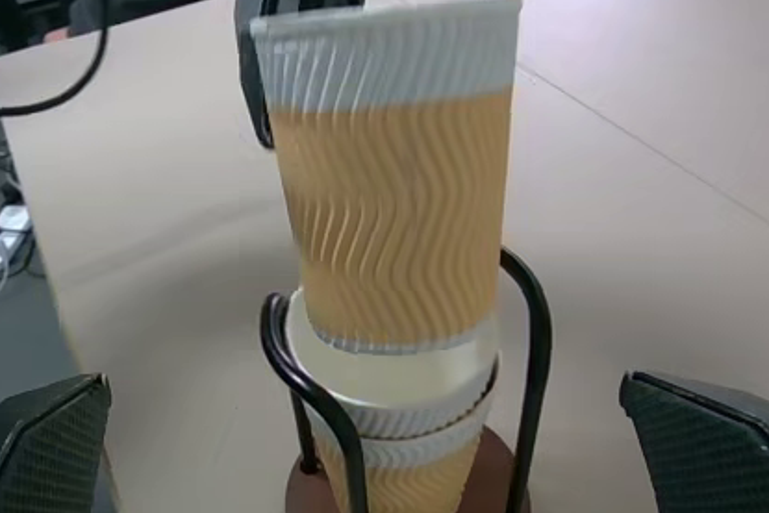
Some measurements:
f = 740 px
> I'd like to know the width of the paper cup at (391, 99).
Measured across, the paper cup at (391, 99) comes to 55 mm.
